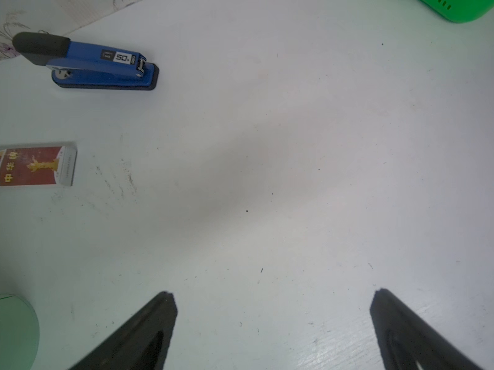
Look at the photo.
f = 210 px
**Question:** The blue stapler would linger in the frame longest under a pan in which direction, left or right?
**Answer:** left

**Question:** If this photo were mirrored left to right, would the blue stapler end up on the right half?
**Answer:** yes

